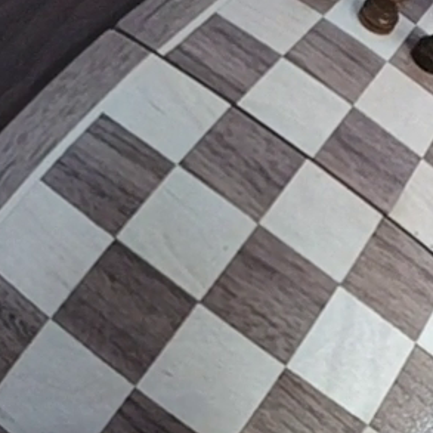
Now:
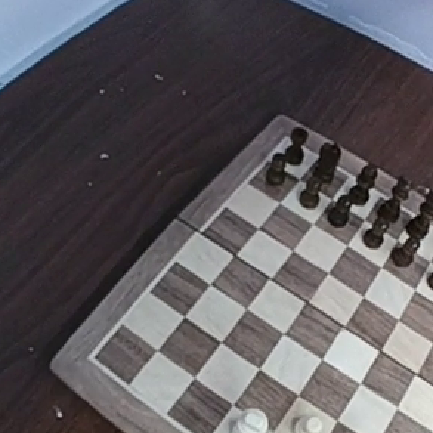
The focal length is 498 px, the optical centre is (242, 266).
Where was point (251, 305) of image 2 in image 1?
[269, 213]
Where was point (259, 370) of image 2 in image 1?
[284, 367]
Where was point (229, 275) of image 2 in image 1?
[220, 145]
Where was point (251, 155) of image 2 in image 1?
out of view
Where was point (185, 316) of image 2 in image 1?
[116, 237]
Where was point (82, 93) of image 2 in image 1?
out of view
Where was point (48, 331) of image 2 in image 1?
out of view
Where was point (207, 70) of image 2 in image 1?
out of view
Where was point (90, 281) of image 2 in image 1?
out of view
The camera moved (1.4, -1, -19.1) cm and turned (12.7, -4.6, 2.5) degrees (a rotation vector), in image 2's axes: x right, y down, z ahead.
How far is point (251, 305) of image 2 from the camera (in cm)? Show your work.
In image 1: (269, 213)
Lens distortion: small
Without the rotation = (269, 213) rotated by (-12.7, 4.6, -2.5) degrees = (310, 322)
Parallax in x = 310 − 251 = 59 px
Pixels from centre = 310 − 242 = 68 px
Depth = (focal length × move right − pixels from centre × move ahead) / parallax = (498 × 1.4 − 68 × (-19.1)) / 59 = (697.2 − (-1298.8)) / 59 = 1996 / 59 = 33.8 cm
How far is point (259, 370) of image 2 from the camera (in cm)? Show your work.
In image 1: (284, 367)
Lens distortion: small
Without the rotation = (284, 367) rotated by (-12.7, 4.6, -2.5) degrees = (337, 488)
Parallax in y = 488 − 370 = 118 px
Pixels from centre = 488 − 266 = 222 px
Depth = (focal length × move down − pixels from centre × move ahead) / parallax = (498 × (-1) − 222 × (-19.1)) / 118 = (-498 − (-4240.2)) / 118 = 3742.2 / 118 = 31.7 cm
